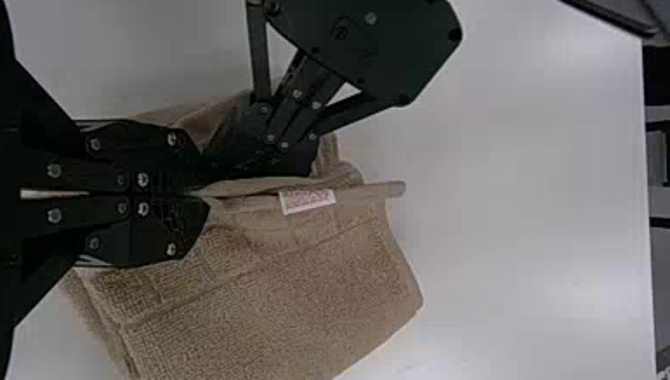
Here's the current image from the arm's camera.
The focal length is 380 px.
Work out how far point (x=485, y=125) is from the camera's viewpoint. (Unit: centimetres) Digits only. 37.8
For this image, determine the depth of the towel at pixel (x=292, y=304). (Unit: centimetres) Digits only. 23.7
What's the camera's distance to point (x=276, y=287) in centimetres? Digits only. 23.3
What is the true 3D distance from the towel at pixel (x=292, y=304) to point (x=561, y=340) in centimetres? Digits only. 36.5
How far away does point (x=393, y=144) sit from the point where this was shot in centimetres? Digits only. 33.1
If I'm looking through this camera, how far away is point (x=42, y=49) in centimetres? Digits only. 22.4
is point (x=504, y=221) further away than 23 cm from cam yes
